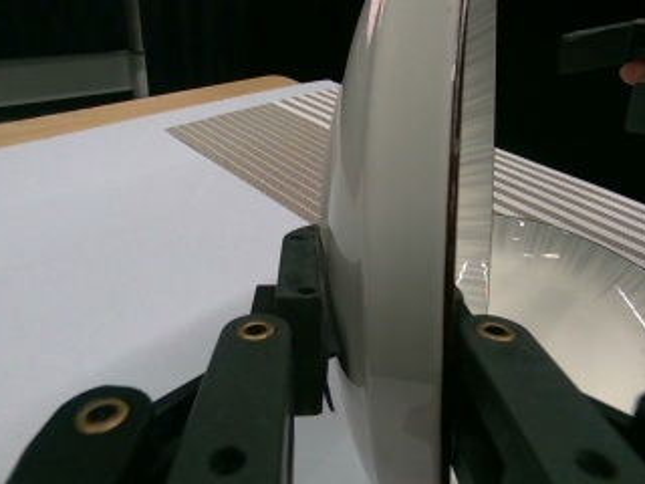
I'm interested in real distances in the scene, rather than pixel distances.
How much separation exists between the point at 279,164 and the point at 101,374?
254mm

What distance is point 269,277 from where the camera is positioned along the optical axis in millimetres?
291

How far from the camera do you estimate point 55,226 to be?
300 mm

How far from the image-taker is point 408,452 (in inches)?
2.82

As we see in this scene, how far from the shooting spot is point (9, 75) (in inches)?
54.41

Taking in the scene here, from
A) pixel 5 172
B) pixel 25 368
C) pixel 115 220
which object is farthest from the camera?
pixel 5 172

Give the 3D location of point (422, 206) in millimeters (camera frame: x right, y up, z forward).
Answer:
(15, 5, 65)

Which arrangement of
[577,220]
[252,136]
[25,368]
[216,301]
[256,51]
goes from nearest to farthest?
[25,368], [216,301], [577,220], [252,136], [256,51]

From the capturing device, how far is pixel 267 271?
0.295 meters

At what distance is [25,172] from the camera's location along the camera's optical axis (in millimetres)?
349

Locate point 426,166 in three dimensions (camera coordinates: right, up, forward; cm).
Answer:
(1.5, 1.1, 6.5)

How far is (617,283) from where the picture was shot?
0.290 m

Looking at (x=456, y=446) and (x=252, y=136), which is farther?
(x=252, y=136)

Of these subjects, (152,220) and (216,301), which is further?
(152,220)

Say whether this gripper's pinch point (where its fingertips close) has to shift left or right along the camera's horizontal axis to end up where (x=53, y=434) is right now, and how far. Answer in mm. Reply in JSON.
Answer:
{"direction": "left", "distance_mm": 39}

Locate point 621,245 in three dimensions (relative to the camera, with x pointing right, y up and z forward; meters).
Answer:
(0.260, -0.003, 0.387)

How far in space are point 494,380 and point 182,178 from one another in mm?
351

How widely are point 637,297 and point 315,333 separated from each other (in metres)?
0.285

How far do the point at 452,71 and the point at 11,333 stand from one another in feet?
0.840

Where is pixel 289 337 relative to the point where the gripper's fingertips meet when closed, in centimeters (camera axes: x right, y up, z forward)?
(-1.1, -0.8, -4.2)

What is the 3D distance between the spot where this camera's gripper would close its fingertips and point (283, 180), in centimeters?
28.9

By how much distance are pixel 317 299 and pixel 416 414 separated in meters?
0.025

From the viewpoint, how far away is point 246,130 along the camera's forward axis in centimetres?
46.7

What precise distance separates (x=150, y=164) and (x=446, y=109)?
0.369 m

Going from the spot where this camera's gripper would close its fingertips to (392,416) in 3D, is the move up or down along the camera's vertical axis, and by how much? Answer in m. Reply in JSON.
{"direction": "down", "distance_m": 0.020}

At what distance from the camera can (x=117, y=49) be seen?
1.578 metres

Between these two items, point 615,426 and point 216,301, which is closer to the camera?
point 615,426
